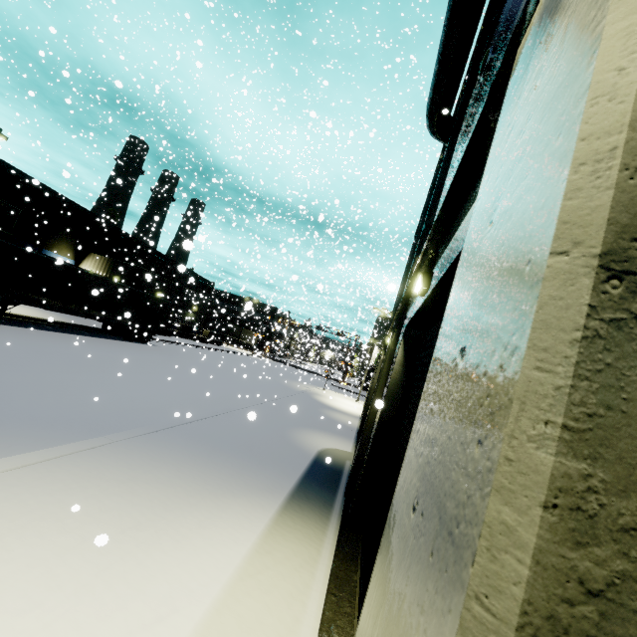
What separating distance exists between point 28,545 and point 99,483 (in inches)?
64.2

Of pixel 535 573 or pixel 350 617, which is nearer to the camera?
pixel 535 573

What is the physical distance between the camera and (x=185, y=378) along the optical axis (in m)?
17.5

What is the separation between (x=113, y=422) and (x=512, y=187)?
10.2 m

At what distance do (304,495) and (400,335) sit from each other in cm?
442

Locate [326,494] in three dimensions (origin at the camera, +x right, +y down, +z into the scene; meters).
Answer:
(0.21, 4.27, 7.73)

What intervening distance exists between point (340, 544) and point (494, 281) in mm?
6739

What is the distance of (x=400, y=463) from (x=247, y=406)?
1065cm

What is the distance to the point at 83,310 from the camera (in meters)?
20.0

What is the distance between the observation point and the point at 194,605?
3574mm

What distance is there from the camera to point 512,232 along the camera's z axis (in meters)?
0.82

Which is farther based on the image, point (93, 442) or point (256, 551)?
point (93, 442)

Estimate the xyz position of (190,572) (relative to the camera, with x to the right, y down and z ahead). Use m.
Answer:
(-1.61, 3.19, 4.00)

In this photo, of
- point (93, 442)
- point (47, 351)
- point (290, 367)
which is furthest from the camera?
point (290, 367)

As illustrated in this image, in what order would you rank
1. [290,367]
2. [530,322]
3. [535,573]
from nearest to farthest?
[535,573]
[530,322]
[290,367]

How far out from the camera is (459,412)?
0.81m

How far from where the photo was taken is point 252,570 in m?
4.39

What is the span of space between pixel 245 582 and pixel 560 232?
5.24 meters

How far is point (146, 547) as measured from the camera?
13.7 feet

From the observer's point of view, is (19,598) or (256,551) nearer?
(19,598)

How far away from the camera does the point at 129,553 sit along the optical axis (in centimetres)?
399

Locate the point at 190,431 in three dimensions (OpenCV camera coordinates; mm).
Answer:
(-3598, 3178, 8961)

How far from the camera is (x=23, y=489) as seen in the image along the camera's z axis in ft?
14.9
